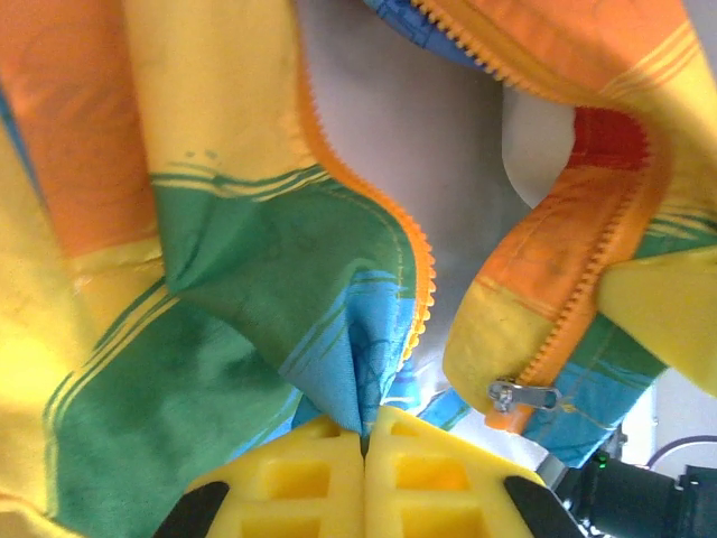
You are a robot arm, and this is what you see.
Pixel [229, 435] and the jacket near [213, 348]: distance? Give it in centimetres.

2.9

Camera-to-jacket near [213, 348] range? Give it in centimetres.

12.4

How far apart, point to point, are pixel [247, 356] and pixel [120, 318]? Give it in centimetres.

3.6

What is the distance between the camera and pixel [338, 54]? Give it in centimetres.

14.8

Find the depth of pixel [539, 302]. Give it in centimetres.

14.7

